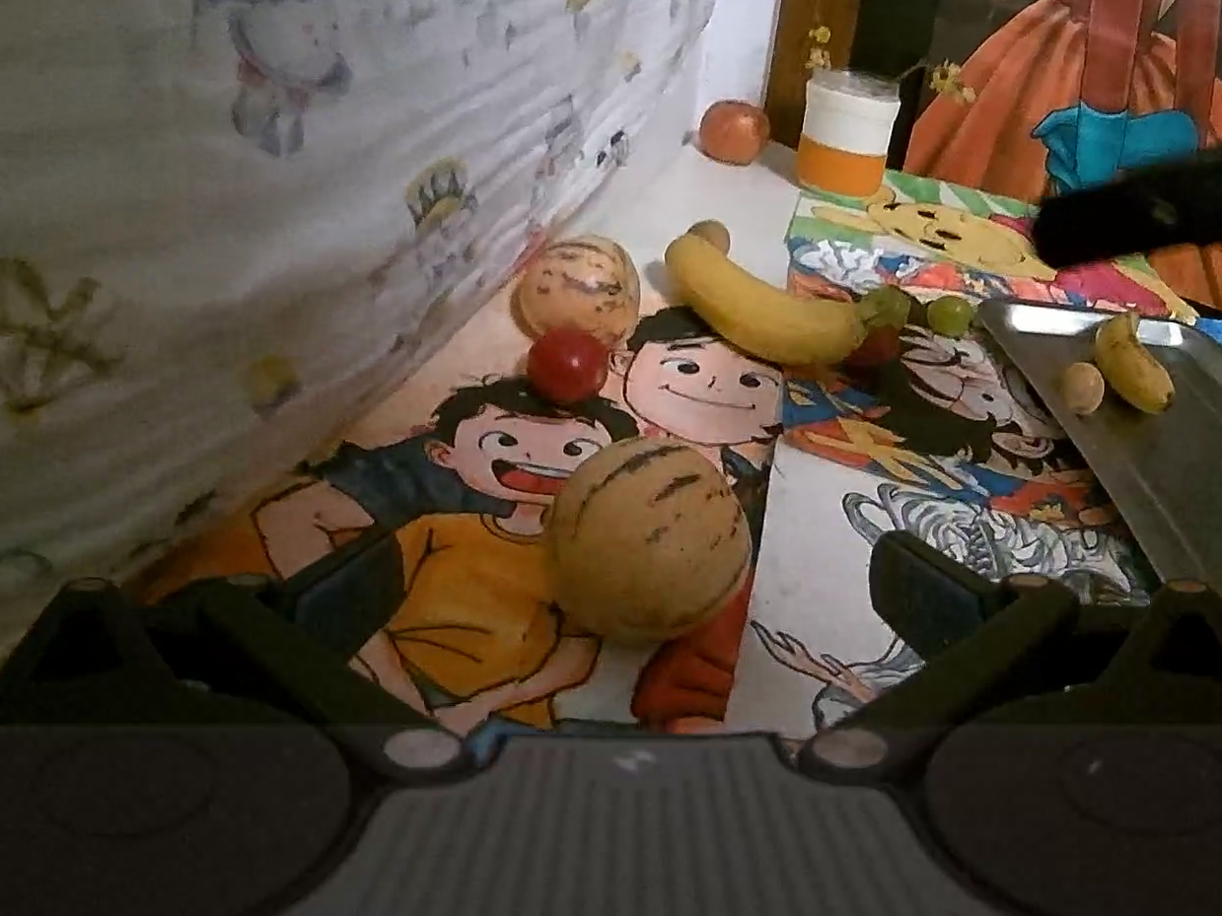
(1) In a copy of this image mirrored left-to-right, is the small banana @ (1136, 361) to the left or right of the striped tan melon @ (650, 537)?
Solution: left
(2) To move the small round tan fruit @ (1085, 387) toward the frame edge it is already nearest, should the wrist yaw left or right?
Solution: left
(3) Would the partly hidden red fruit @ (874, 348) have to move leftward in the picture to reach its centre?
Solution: yes
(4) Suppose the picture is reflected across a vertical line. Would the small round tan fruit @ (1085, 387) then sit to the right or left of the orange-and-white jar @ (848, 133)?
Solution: left
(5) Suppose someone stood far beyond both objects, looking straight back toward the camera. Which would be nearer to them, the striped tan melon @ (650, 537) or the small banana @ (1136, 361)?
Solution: the small banana
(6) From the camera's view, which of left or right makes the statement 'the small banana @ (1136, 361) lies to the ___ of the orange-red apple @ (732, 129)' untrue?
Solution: left
